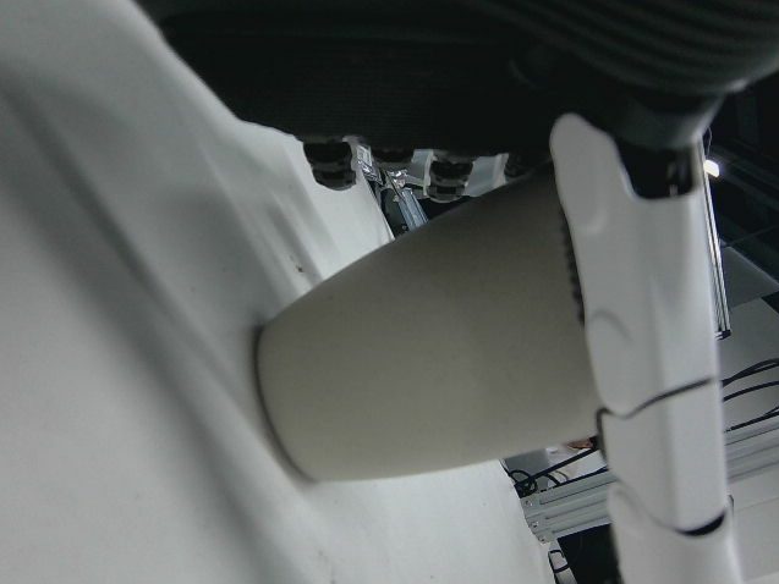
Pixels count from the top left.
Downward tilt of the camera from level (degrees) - 10°
